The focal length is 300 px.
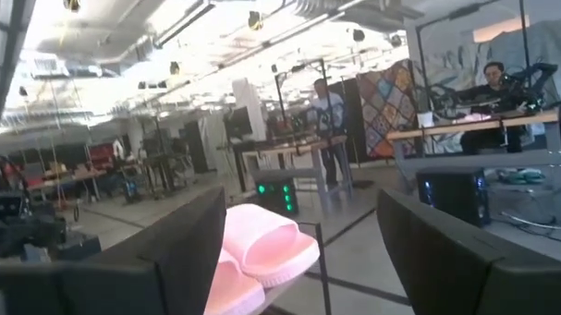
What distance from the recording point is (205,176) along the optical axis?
543.6 centimetres

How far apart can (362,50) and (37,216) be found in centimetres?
498.1

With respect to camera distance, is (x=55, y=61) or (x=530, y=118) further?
(x=55, y=61)

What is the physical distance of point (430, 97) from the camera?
3.085 m

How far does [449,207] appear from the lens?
2.682 metres

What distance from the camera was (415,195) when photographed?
323.2 cm

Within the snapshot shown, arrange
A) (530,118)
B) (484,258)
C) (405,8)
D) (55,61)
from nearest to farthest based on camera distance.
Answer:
(484,258) < (530,118) < (405,8) < (55,61)

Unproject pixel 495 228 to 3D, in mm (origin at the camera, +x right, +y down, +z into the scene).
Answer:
(1774, 587, 2492)

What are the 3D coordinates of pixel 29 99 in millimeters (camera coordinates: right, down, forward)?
(-3984, -921, 4659)

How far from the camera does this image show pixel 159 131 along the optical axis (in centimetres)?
544.9

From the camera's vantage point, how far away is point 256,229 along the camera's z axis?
1.102ft

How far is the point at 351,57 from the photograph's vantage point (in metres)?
4.872

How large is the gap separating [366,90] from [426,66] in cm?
159.1

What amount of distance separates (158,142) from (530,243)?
17.278 feet

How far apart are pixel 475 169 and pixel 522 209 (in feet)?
1.873

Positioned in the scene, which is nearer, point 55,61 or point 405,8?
point 405,8

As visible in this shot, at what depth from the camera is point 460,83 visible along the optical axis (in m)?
3.284

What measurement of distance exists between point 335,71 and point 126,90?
3.690 meters

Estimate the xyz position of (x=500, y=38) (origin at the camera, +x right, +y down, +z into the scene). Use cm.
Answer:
(220.0, -119.2, 300.2)

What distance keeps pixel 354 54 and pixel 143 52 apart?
356.8cm

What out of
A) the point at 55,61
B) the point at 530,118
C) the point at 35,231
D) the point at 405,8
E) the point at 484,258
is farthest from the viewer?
the point at 55,61

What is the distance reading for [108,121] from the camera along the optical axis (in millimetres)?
5331

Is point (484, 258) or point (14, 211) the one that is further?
point (14, 211)
